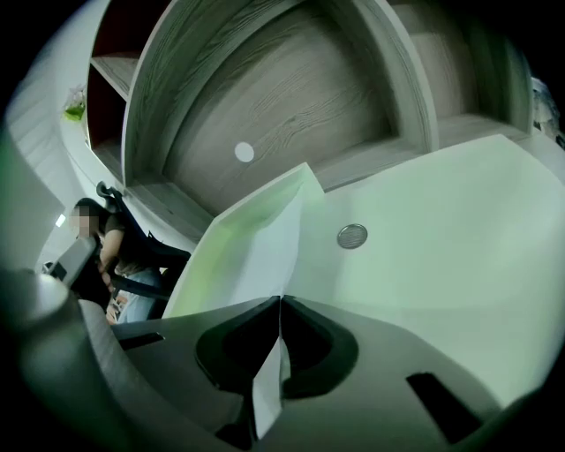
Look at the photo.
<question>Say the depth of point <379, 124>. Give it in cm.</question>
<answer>18.3 cm.</answer>
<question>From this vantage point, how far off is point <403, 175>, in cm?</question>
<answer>Roughly 11.8 cm from the viewpoint.</answer>
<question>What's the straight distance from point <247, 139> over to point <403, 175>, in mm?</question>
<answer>Close to 296 mm.</answer>
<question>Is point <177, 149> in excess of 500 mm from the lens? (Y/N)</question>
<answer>N</answer>
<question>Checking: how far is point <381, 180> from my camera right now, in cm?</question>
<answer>13.6 cm.</answer>
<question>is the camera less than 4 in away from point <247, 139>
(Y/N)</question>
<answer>N</answer>
